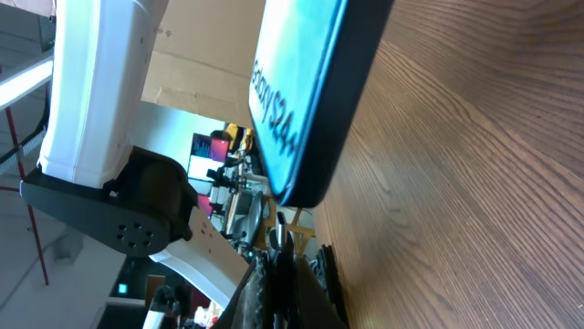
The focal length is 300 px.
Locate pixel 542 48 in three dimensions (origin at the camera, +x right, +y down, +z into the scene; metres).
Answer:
(0.229, -0.103, 0.265)

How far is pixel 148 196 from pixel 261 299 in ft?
0.800

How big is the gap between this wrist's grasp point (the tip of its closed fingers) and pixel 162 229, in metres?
0.210

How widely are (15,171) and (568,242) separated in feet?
14.399

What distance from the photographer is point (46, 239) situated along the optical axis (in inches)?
149.51

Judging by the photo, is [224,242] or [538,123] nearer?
[538,123]

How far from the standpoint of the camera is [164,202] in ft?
0.929

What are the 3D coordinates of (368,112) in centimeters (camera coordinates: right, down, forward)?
(15.2, -9.7, 56.9)

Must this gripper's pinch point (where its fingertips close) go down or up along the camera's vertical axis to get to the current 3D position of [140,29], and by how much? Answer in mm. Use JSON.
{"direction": "up", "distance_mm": 127}

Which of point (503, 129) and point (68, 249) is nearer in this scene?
point (503, 129)

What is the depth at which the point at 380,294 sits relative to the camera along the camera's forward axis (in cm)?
40.8

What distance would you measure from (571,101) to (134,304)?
16.064 ft

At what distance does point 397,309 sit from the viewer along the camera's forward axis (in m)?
0.369

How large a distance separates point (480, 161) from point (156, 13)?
1.071 ft

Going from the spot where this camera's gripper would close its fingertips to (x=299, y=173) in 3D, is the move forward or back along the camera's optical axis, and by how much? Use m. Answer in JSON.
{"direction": "back", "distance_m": 0.041}

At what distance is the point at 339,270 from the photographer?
54.0 cm

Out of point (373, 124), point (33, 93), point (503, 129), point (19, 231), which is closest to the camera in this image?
point (503, 129)

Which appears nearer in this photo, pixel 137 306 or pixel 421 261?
pixel 421 261

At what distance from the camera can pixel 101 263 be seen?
413.6cm

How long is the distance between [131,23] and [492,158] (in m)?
0.329

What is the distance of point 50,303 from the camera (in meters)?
3.562

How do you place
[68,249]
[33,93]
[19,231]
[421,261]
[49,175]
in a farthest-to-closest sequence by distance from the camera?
[68,249] > [19,231] > [33,93] > [421,261] > [49,175]

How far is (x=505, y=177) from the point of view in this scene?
0.270 meters

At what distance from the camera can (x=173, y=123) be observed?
340.5 centimetres

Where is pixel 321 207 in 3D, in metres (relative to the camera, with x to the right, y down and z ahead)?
(0.075, 0.104, 0.690)

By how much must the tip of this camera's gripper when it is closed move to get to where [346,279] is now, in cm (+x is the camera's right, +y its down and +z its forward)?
(9.9, 16.5, 41.5)

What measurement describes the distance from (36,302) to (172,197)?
4.612m
